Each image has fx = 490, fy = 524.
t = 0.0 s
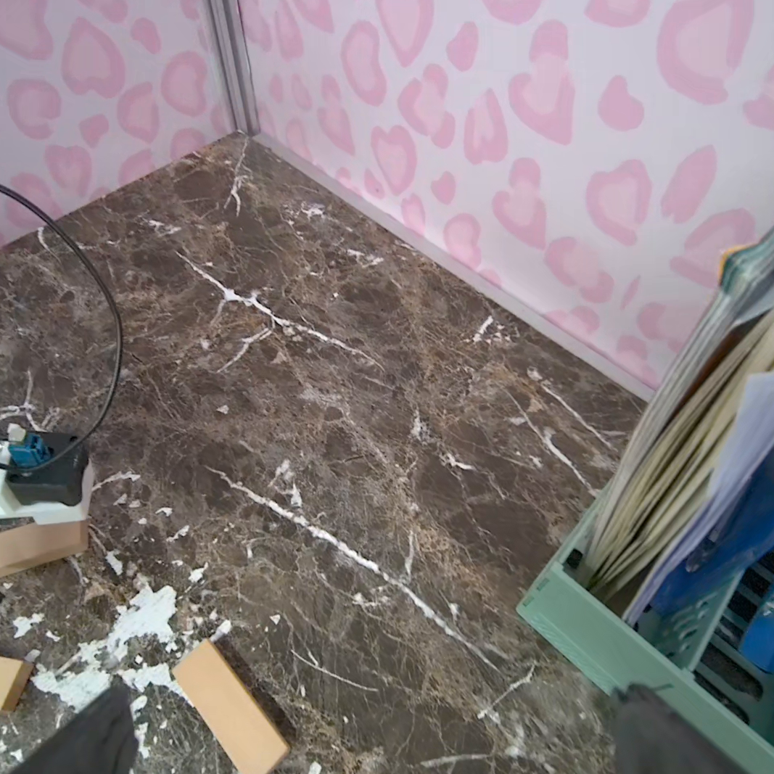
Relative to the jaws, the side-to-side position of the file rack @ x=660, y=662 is 15.4cm to the right.
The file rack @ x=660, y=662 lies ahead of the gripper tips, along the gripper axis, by 12.3cm.
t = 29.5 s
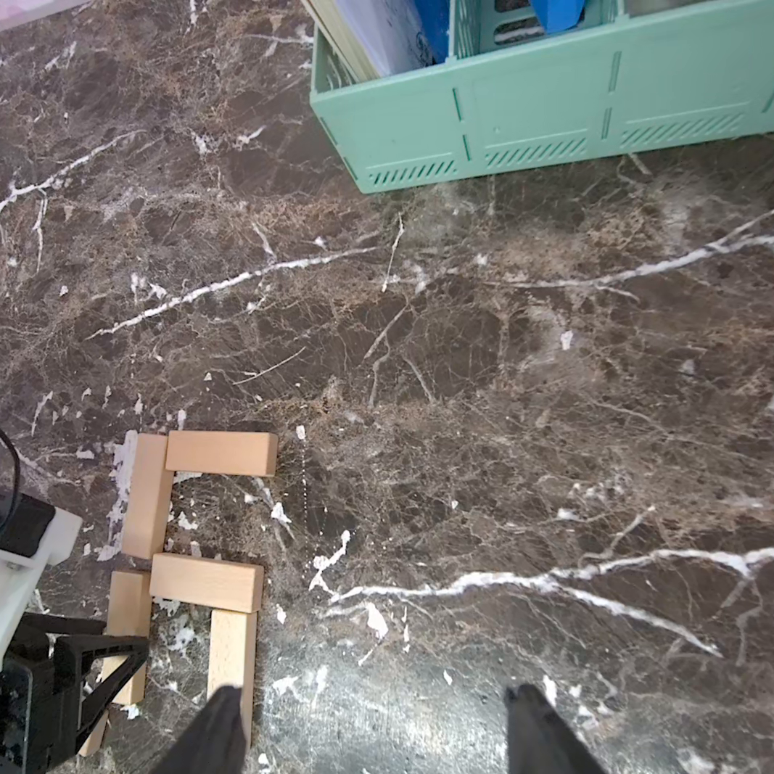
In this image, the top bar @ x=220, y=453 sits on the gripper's left.
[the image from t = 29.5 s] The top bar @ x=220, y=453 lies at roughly 36.8cm from the camera.
